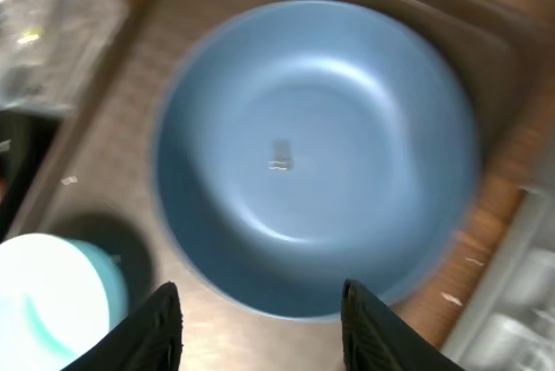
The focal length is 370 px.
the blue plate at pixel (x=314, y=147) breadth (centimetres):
20
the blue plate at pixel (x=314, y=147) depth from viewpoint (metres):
0.27
